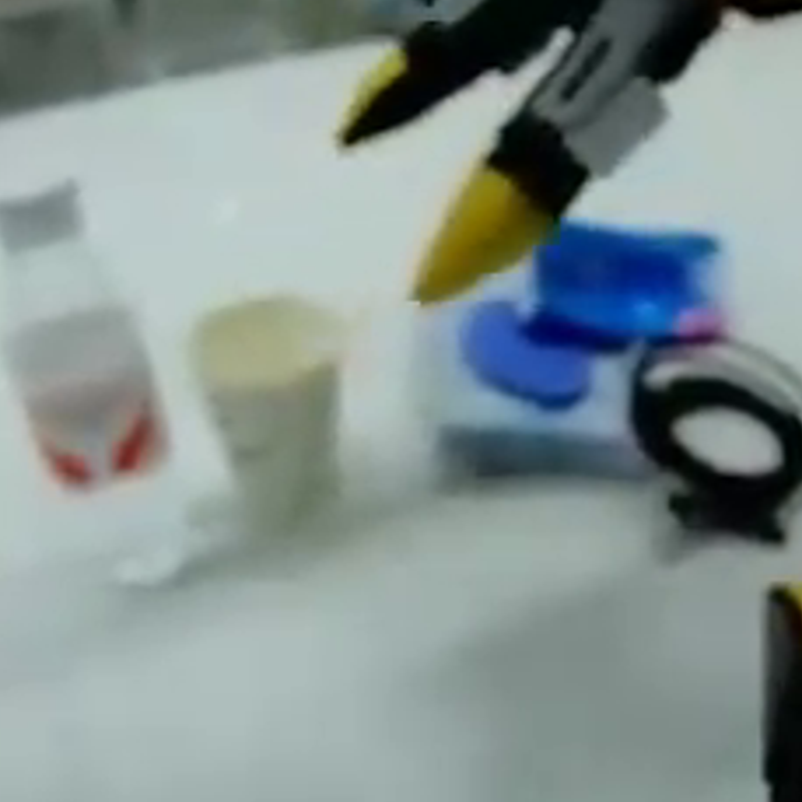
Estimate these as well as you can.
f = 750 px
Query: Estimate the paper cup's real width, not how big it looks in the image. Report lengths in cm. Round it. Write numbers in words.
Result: five centimetres
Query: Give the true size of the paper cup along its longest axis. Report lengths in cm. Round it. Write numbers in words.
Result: eleven centimetres
